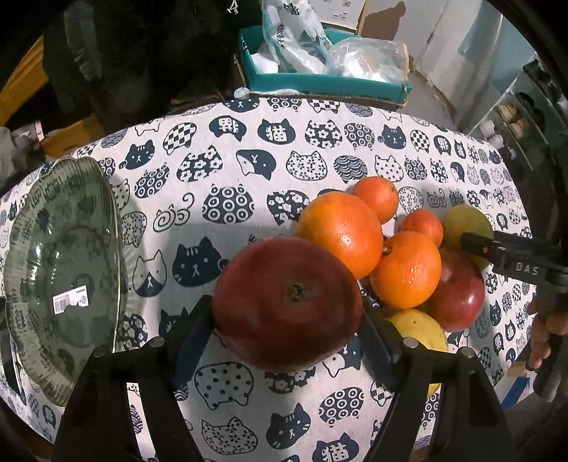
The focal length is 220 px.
1. Locate a yellow fruit and estimate the distance from the camera (inches). It may not be in the frame, in which case answer 'absent'.
(422, 329), 4.8 inches
2. The big red apple at (288, 302) — depth (inches)? Leave out the unit. It may not be in the frame, in which case answer 'absent'.
3.1
3. Determine the distance from the surface at (293, 386) to the surface at (141, 82). Report lengths in inches. Leave out the unit.
22.6
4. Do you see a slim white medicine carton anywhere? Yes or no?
No.
